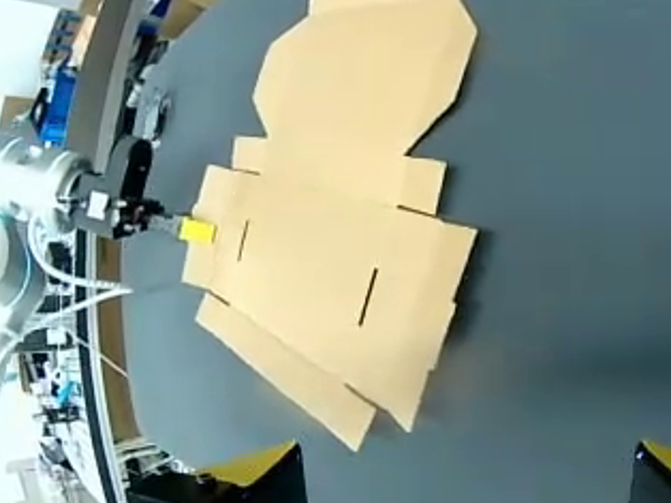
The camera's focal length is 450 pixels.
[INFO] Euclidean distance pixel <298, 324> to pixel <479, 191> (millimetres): 204
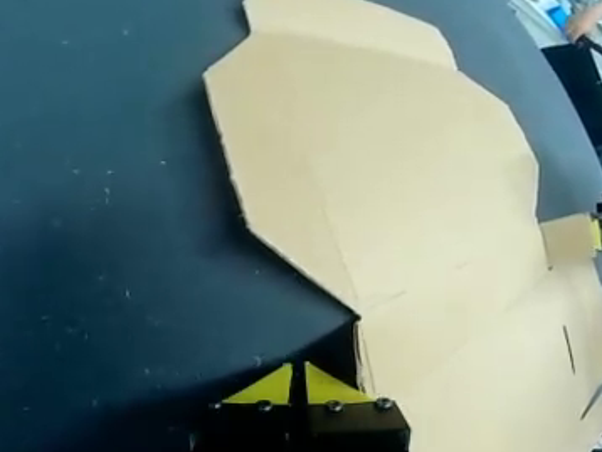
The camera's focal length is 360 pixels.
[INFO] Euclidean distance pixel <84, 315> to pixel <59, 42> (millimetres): 115
